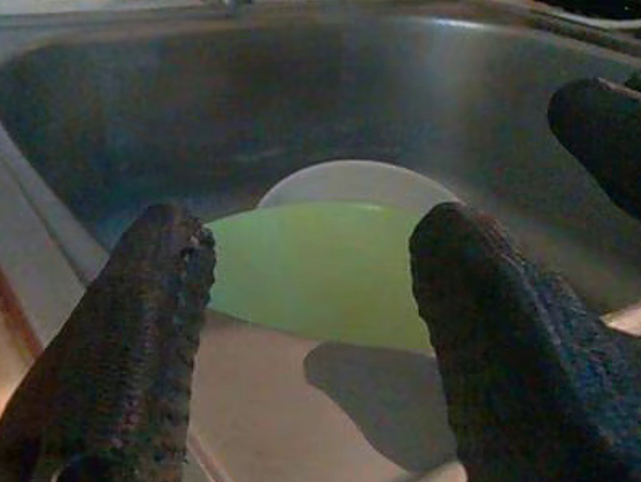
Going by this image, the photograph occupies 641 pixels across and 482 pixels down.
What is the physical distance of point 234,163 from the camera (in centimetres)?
54.0

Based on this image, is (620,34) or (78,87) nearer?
(78,87)

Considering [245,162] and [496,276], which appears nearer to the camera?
[496,276]

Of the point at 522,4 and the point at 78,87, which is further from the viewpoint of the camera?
the point at 522,4

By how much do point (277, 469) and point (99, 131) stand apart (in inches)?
14.28

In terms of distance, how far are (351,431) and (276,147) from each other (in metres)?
0.44

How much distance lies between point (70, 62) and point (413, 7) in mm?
340

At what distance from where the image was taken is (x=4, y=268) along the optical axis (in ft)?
0.60

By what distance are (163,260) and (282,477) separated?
63 millimetres

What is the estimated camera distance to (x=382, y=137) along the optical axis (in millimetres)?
622

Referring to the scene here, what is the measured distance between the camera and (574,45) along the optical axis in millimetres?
564

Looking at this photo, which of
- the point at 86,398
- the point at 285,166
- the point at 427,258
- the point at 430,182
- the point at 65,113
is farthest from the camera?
the point at 285,166

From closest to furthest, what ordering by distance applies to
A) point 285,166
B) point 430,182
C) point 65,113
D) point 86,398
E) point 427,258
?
point 86,398 < point 427,258 < point 65,113 < point 430,182 < point 285,166

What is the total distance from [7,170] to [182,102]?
0.856ft

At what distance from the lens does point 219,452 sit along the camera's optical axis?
0.437 feet

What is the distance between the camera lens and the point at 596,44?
0.57m

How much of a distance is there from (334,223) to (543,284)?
0.35 meters

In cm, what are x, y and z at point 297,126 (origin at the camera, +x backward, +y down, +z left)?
(-56.8, -10.0, 2.2)

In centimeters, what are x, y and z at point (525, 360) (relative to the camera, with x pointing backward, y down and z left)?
(-7.2, 1.3, -2.2)

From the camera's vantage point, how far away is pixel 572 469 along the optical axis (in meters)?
0.07

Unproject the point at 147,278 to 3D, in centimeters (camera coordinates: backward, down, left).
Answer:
(-8.0, 0.5, 2.2)

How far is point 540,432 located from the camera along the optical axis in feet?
0.23

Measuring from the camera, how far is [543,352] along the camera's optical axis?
7.1 cm
